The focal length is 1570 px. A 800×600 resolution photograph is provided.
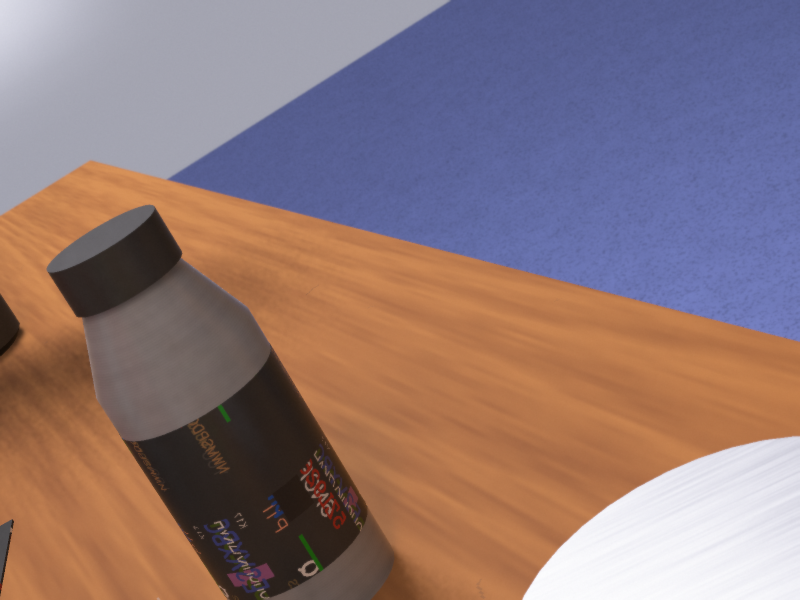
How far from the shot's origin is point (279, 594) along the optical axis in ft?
1.275

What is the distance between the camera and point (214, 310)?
0.376 metres

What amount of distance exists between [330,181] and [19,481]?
330.4 cm

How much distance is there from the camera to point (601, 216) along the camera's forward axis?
2738mm

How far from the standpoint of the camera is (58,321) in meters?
0.815

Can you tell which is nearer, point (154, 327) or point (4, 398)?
point (154, 327)

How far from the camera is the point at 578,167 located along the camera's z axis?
3037 millimetres

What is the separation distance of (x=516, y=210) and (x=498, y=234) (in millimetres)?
94

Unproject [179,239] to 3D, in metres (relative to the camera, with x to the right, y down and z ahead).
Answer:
(-0.118, -0.032, 0.843)

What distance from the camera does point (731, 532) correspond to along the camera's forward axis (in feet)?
0.911

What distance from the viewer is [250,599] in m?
0.392

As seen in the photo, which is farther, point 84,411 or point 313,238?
point 313,238

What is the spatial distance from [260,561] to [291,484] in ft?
0.068

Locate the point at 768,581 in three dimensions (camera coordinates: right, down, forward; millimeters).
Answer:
(61, 47, 260)

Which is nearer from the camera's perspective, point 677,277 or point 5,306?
point 5,306

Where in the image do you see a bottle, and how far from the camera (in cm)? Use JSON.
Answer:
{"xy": [217, 421], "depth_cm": 37.3}

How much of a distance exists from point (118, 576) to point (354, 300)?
164 mm

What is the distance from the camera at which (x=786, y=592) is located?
25.5 centimetres
